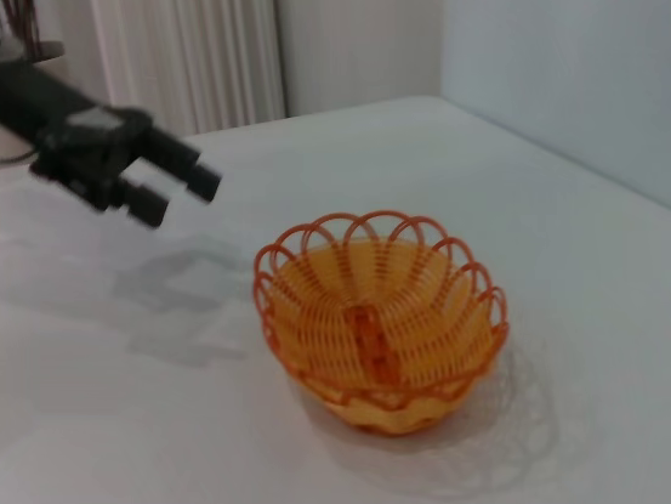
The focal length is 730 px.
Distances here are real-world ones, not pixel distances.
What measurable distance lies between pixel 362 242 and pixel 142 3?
131.9 cm

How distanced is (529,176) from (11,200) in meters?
0.44

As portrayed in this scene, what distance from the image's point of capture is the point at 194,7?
162.6 centimetres

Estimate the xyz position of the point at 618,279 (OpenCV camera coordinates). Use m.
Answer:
(0.177, 0.018, 0.458)

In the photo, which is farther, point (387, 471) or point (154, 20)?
point (154, 20)

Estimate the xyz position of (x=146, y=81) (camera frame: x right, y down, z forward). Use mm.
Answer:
(-423, -381, 1669)

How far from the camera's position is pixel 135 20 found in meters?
1.60

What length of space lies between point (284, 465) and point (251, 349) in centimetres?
9.7

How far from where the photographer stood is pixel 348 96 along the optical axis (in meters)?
1.41

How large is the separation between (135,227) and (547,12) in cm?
38.8

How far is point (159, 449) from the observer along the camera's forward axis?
0.35 metres

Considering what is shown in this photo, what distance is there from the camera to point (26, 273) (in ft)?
1.70

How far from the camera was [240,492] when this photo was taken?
32.4cm

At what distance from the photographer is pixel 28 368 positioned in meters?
0.42

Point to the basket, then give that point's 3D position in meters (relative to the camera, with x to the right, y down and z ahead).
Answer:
(381,324), at (0.027, 0.042, 0.423)

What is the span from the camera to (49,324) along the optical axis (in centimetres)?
45.7

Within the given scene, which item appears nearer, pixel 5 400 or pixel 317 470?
pixel 317 470

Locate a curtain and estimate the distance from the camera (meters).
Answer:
(182, 44), 1.656 meters
